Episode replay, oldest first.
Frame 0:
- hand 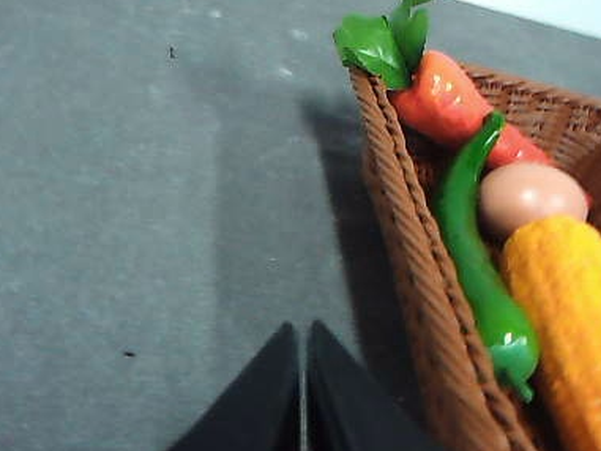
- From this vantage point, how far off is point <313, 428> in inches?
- 4.5 in
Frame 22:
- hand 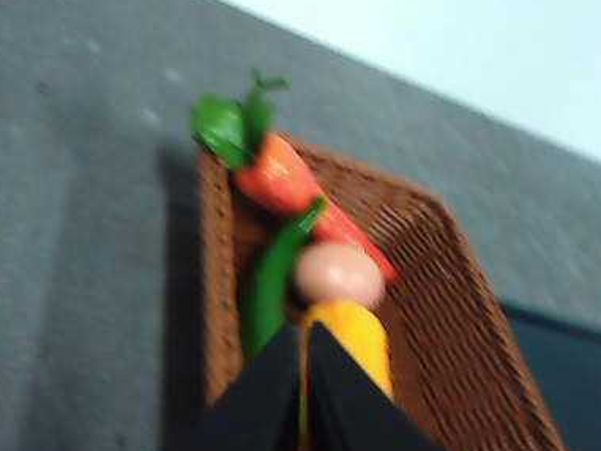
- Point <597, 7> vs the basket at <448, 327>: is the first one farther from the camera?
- yes
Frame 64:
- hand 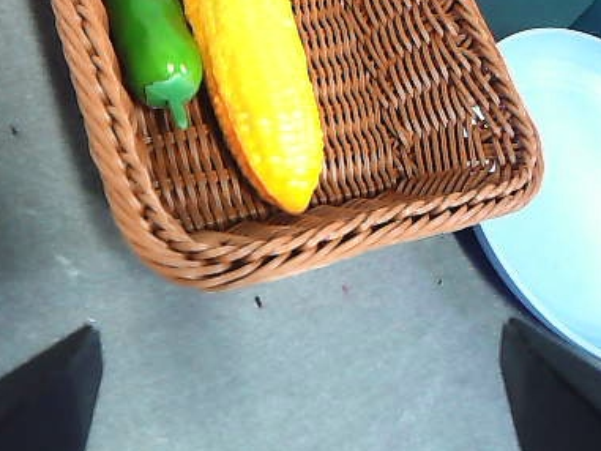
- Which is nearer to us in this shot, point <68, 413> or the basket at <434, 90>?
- point <68, 413>
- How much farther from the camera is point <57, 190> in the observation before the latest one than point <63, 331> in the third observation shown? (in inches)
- 5.7 in
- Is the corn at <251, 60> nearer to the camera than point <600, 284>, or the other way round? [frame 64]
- the corn at <251, 60>
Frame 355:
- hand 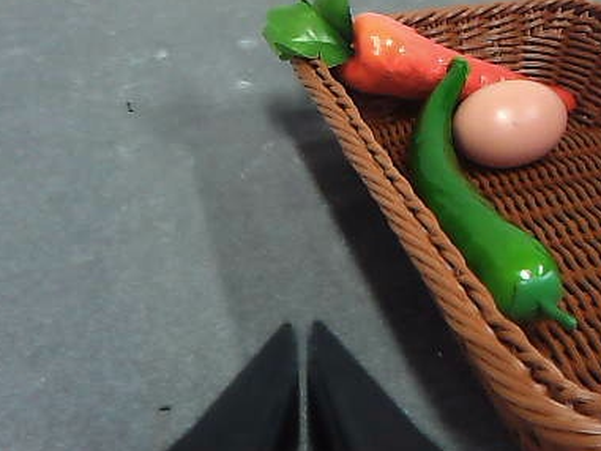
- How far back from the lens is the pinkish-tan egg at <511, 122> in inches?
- 13.7 in
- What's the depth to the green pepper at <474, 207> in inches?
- 11.5 in
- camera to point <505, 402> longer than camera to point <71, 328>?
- no
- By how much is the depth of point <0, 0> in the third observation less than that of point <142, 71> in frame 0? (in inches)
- 4.5 in
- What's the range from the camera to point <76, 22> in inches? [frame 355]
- 23.8 in
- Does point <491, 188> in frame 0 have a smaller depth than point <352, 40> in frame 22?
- yes
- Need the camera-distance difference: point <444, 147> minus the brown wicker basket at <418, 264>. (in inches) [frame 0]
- 5.9 in
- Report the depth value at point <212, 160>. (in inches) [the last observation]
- 16.5 in
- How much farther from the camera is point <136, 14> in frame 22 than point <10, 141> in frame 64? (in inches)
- 13.5 in
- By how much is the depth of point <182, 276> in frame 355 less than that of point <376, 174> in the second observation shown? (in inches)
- 6.4 in
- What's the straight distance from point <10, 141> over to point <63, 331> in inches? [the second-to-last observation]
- 3.3 in
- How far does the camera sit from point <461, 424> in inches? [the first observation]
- 8.4 in
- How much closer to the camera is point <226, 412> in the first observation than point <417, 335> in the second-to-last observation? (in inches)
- 10.0 in
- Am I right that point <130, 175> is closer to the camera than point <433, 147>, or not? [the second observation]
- yes
